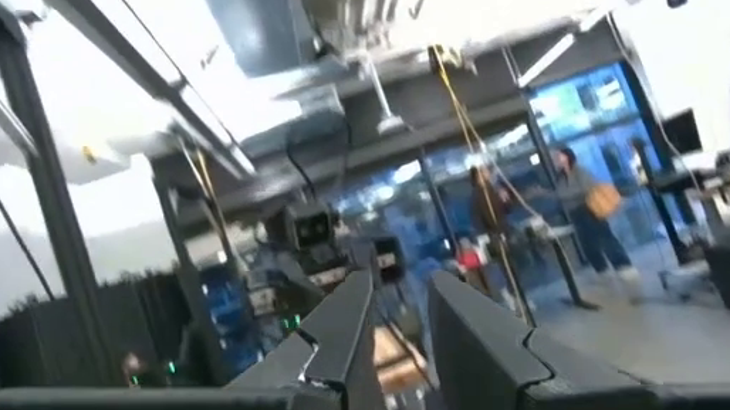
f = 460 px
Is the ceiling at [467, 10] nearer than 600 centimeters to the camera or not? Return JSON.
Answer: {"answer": true}
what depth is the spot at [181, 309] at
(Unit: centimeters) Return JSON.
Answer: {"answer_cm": 367.2}
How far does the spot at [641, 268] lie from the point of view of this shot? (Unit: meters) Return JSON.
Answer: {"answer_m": 4.604}
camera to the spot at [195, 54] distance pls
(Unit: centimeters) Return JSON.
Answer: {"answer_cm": 253.5}
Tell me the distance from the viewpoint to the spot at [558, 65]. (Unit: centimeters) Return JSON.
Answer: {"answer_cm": 487.2}
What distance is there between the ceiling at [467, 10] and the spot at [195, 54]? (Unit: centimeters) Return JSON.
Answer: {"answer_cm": 209.2}
